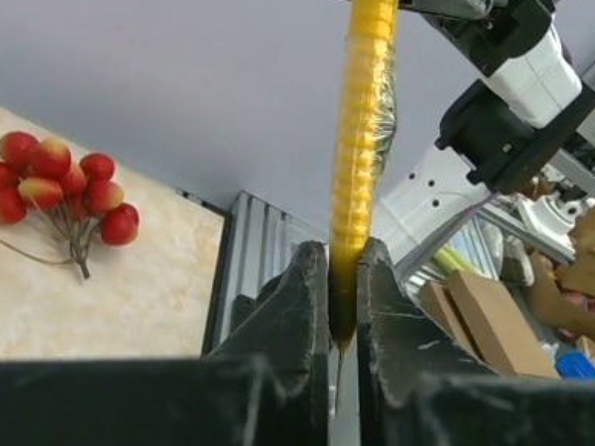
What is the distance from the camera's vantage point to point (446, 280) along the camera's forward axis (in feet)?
3.269

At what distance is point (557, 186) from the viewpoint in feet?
4.865

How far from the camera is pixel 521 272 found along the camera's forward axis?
3.073 m

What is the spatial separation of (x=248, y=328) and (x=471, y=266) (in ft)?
3.570

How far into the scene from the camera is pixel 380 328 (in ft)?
0.298

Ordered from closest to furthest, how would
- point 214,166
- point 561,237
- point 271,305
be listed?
1. point 271,305
2. point 214,166
3. point 561,237

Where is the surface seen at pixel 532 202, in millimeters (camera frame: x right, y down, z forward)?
(619, -54, 1537)

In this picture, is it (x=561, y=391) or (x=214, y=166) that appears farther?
(x=214, y=166)

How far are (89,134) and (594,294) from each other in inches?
123.40

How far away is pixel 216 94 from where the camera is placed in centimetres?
82.3

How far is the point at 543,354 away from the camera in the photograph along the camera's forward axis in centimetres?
94.3

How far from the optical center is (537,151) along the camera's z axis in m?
0.510

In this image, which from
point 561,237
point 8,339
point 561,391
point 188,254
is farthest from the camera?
point 561,237

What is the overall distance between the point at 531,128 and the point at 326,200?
0.467m

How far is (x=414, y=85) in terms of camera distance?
81.5cm

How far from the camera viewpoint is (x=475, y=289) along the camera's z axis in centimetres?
96.7

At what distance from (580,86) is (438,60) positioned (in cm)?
33.1

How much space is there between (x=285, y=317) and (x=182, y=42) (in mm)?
737

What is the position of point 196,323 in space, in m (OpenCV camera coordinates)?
(-0.114, 0.113, 0.702)

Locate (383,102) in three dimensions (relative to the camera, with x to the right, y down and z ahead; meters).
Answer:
(0.019, -0.026, 0.128)

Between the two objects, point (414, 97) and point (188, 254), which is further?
point (414, 97)

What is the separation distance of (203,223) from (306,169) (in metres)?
0.181

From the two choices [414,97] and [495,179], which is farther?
[414,97]
